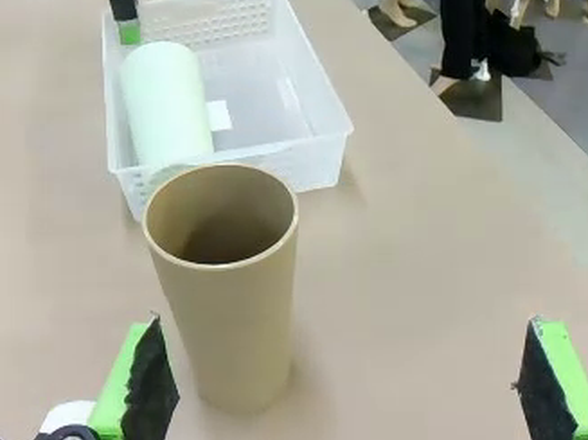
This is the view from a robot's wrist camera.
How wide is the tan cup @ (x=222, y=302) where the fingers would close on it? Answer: 7 cm.
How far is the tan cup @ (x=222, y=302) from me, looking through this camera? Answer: 34 cm.
